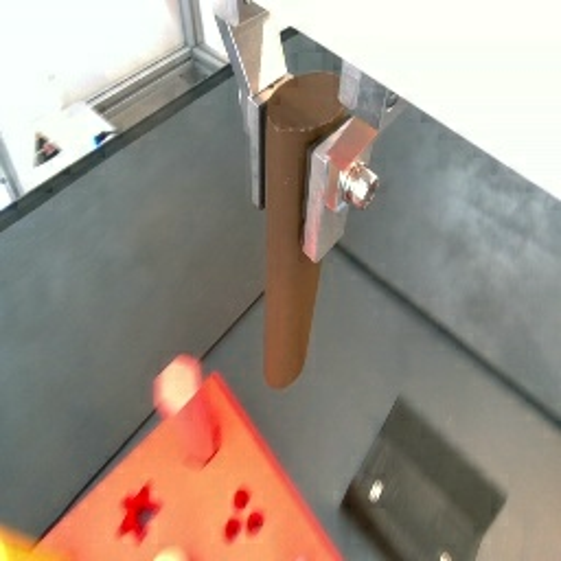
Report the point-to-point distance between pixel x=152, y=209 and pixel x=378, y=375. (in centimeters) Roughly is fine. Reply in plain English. approx 32 cm
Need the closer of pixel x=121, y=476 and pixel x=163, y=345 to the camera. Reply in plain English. Pixel x=121, y=476 sits closer.
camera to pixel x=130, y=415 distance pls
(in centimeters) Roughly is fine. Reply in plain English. About 39 cm from the camera.
